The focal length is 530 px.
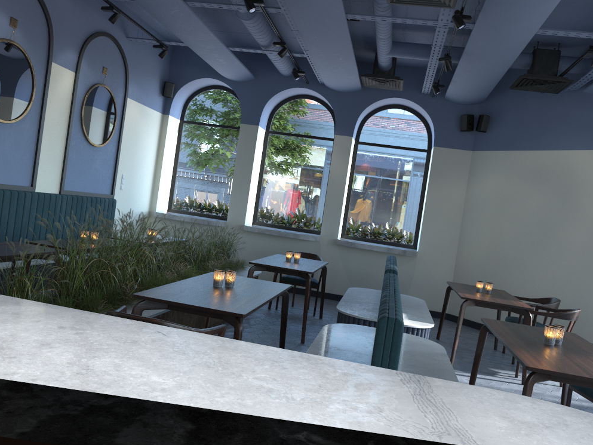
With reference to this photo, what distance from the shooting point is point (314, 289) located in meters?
8.72

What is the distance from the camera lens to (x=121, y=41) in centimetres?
757

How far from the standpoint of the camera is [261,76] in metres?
8.88

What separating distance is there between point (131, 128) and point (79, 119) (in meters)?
1.35

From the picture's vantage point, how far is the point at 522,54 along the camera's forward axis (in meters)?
6.67

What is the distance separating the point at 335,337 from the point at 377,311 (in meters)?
1.55

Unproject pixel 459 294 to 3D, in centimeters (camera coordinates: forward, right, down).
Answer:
(552, 170, 75)

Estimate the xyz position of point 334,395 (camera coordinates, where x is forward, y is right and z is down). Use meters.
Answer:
(0.87, 0.06, 0.28)

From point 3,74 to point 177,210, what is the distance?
446cm

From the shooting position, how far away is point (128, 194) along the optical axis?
8396 mm

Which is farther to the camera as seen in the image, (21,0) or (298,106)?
(298,106)

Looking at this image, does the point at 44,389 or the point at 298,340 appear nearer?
the point at 44,389

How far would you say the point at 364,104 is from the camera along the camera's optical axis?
8.58 meters

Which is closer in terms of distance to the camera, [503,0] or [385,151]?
[503,0]

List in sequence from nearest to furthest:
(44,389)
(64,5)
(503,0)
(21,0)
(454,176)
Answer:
1. (44,389)
2. (503,0)
3. (21,0)
4. (64,5)
5. (454,176)

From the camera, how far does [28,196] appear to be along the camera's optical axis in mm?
6026

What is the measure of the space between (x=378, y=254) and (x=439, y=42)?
3617 mm

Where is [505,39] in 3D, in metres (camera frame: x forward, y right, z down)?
(5.33, 2.11, -1.84)

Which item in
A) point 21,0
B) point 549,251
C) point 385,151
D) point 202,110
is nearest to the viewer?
point 21,0

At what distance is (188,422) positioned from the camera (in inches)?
34.5

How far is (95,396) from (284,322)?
3.54 metres

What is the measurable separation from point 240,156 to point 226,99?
1.27 meters

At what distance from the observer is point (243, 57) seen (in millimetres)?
8940
